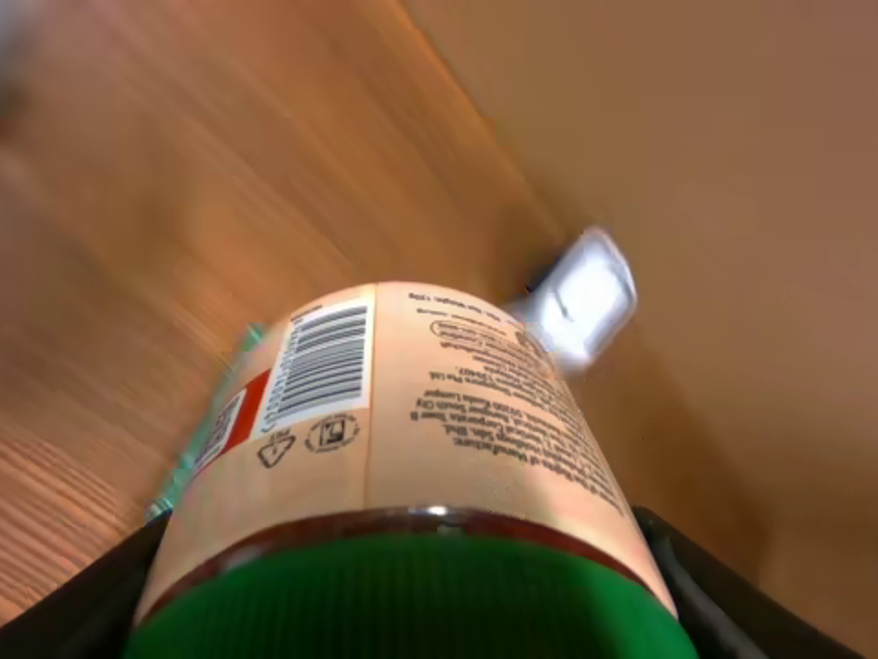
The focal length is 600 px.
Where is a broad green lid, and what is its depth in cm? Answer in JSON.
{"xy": [377, 595], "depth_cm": 5.7}
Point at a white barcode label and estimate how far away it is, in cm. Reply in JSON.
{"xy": [321, 378], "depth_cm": 8.5}
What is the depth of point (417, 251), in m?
0.595
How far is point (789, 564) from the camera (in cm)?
100.8
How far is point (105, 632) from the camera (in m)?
0.061
